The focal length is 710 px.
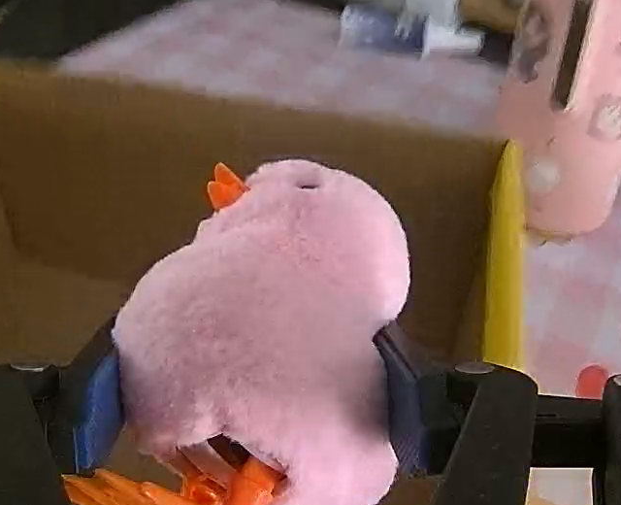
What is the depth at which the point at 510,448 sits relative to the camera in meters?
0.078

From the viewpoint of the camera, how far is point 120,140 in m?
0.300

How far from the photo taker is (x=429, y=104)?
0.516 m

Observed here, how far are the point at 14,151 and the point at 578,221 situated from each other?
31.1 cm

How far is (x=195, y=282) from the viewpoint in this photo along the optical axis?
117mm

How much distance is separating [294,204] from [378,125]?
0.155 m

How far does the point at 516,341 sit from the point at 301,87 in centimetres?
36.3

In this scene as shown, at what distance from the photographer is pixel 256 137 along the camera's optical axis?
28.9cm

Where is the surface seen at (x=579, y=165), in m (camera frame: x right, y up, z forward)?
(0.150, 0.045, 0.382)

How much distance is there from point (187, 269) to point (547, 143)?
0.307 m

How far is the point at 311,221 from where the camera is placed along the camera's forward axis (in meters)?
0.128

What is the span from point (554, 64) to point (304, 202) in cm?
27.0

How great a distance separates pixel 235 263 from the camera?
0.388 feet

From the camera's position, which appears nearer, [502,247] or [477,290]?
[502,247]

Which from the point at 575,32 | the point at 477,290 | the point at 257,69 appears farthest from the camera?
the point at 257,69

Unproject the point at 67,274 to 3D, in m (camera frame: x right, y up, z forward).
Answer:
(-0.124, -0.013, 0.357)

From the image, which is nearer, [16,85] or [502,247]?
[502,247]

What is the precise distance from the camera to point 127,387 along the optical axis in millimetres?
115

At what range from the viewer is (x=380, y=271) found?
0.130m

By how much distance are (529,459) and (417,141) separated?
0.699ft

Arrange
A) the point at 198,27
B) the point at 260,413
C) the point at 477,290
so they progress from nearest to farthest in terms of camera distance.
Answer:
the point at 260,413 < the point at 477,290 < the point at 198,27

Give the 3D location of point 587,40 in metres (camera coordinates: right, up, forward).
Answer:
(0.140, 0.101, 0.332)

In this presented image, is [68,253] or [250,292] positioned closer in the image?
[250,292]
